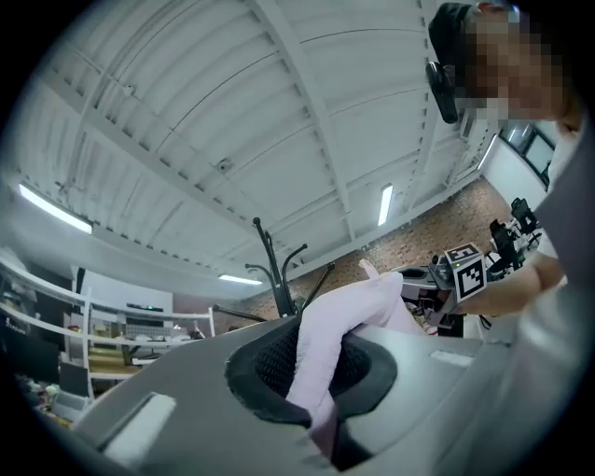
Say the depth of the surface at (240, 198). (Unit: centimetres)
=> I'd estimate 166.1 centimetres.
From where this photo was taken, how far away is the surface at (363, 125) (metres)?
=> 1.269 metres from the camera.
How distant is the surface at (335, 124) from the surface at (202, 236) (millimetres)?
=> 2311 millimetres or so.
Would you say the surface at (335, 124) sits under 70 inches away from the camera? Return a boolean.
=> True
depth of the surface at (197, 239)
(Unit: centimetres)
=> Approximately 196.7 centimetres.
